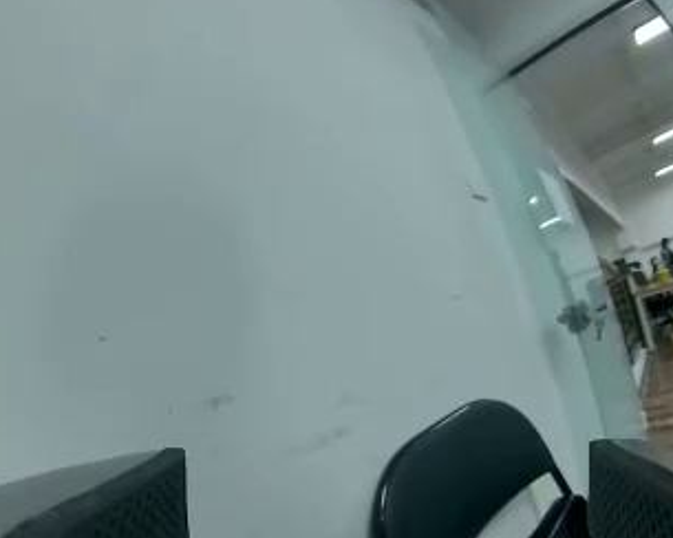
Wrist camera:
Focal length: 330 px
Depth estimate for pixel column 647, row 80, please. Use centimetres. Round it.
~288 cm
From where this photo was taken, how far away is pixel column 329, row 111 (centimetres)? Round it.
~62 cm
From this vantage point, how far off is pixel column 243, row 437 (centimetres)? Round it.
~33 cm
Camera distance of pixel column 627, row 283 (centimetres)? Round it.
~309 cm
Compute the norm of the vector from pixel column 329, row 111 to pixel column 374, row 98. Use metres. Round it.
~0.19 m
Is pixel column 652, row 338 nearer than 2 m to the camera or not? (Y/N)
N
